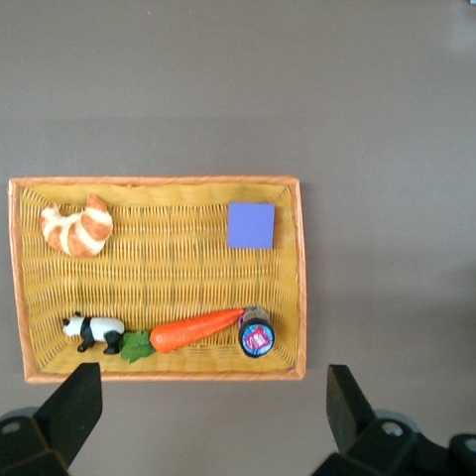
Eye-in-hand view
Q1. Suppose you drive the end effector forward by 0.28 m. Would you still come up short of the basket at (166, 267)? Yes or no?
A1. yes

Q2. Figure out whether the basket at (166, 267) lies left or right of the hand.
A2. left

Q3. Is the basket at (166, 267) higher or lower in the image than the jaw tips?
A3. higher

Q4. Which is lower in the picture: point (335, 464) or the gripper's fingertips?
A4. point (335, 464)

